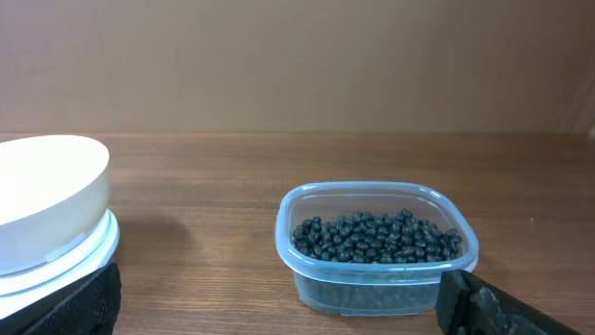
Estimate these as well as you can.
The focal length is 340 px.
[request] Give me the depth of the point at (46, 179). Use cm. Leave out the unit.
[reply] 36.1
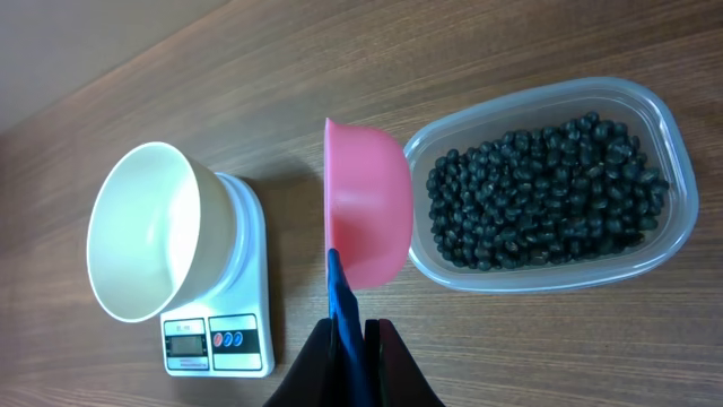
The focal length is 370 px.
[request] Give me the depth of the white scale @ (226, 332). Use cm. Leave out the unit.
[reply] 37.6
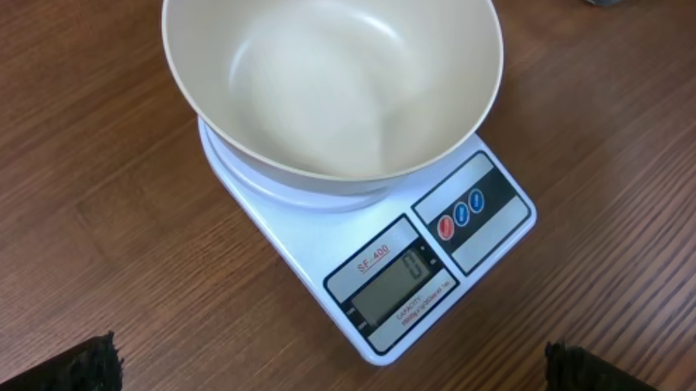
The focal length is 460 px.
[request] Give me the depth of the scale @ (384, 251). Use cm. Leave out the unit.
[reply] 27.4
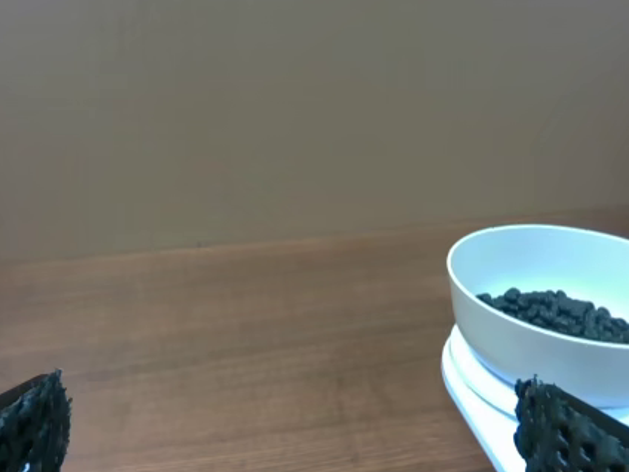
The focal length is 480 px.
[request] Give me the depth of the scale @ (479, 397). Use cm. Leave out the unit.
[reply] 33.5
